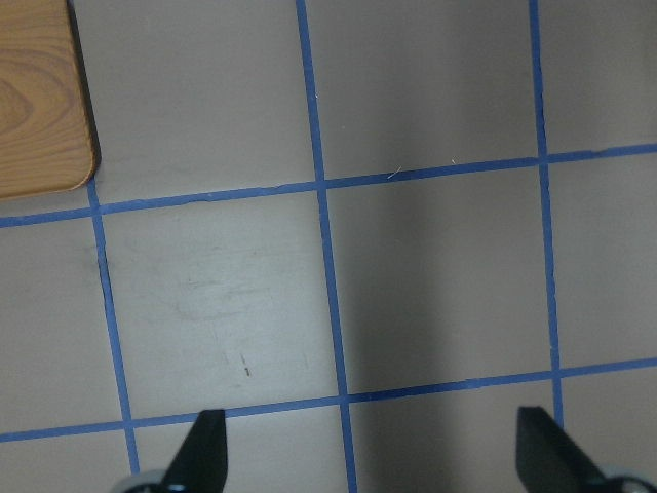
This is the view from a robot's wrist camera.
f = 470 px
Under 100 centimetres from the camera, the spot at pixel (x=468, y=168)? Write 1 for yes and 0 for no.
1
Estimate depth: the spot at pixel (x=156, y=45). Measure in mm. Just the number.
492
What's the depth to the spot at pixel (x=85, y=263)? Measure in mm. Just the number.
511
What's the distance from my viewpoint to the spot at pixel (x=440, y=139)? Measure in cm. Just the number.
50.8
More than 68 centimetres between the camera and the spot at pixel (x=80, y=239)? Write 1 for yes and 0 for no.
0
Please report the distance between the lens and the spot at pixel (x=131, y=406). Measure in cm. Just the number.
52.8
